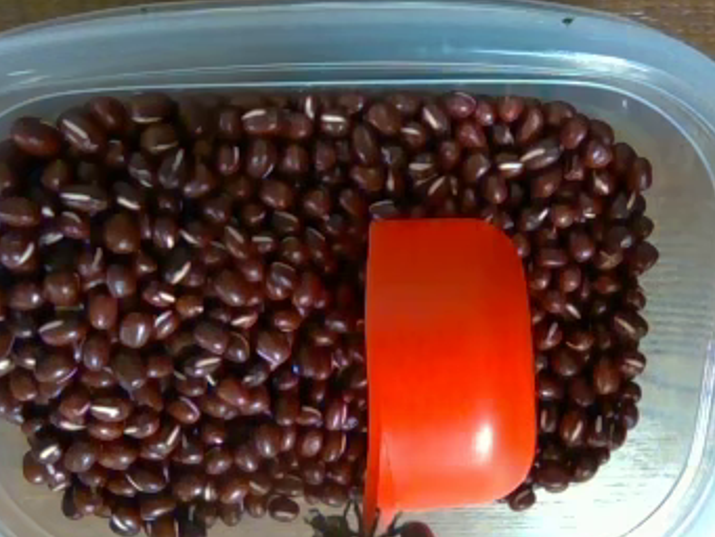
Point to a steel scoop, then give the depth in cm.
Steel scoop not found

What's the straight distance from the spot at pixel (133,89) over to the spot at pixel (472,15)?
6.2 cm

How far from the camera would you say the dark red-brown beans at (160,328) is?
13.4 cm

